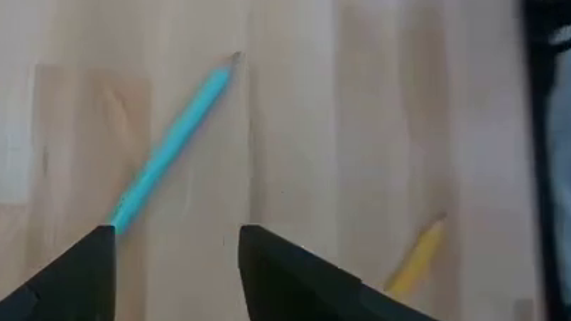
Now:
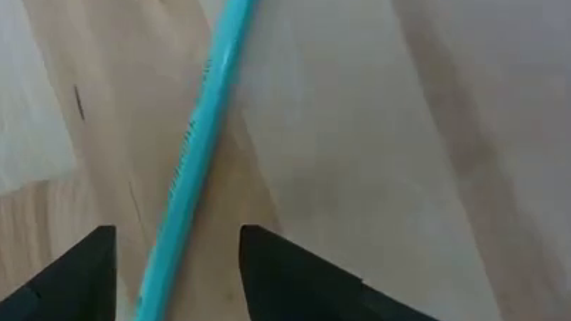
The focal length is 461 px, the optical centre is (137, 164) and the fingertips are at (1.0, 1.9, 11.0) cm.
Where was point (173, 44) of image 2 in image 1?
[126, 147]
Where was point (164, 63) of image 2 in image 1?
[114, 157]
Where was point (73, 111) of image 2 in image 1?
[39, 162]
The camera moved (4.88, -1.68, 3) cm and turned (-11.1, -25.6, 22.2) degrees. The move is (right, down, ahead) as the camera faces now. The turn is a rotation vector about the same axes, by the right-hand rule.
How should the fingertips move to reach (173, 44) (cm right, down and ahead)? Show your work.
Same point in image 1: (126, 147)
Lens distortion: small
Without the rotation = (126, 147) rotated by (11.1, 25.6, -22.2) degrees = (316, 14)
Shift in x = 316 - 173 = 143 px
Pixels from centre = 316 - 137 = 179 px
Depth = (focal length * move right - pixels from centre * move ahead) / shift = (461 * 4.88 - 179 * 3) / 143 = (2249.68 - 537) / 143 = 1712.68 / 143 = 12.0 cm
Right of the camera = (x - centre x) * depth / focal length = (173 - 137) * 12.0 / 461 = 0.9 cm
Down from the camera = (y - centre y) * depth / focal length = (44 - 164) * 12.0 / 461 = -3.1 cm
From the fingertips = (right, down, depth) - fingertips = (0.9, -3.1, 12.0) - (1.0, 1.9, 11.0) = (-0.1, -5.0, 1.0) cm
Between the fingers? no
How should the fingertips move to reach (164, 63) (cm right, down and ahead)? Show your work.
Same point in image 1: (114, 157)
Lens distortion: small
Without the rotation = (114, 157) rotated by (11.1, 25.6, -22.2) degrees = (307, 30)
Shift in x = 307 - 164 = 143 px
Pixels from centre = 307 - 137 = 170 px
Depth = (focal length * move right - pixels from centre * move ahead) / shift = (461 * 4.88 - 170 * 3) / 143 = (2249.68 - 510) / 143 = 1739.68 / 143 = 12.2 cm
Right of the camera = (x - centre x) * depth / focal length = (164 - 137) * 12.2 / 461 = 0.7 cm
Down from the camera = (y - centre y) * depth / focal length = (63 - 164) * 12.2 / 461 = -2.7 cm
From the fingertips = (right, down, depth) - fingertips = (0.7, -2.7, 12.2) - (1.0, 1.9, 11.0) = (-0.3, -4.6, 1.2) cm
Between the fingers? no
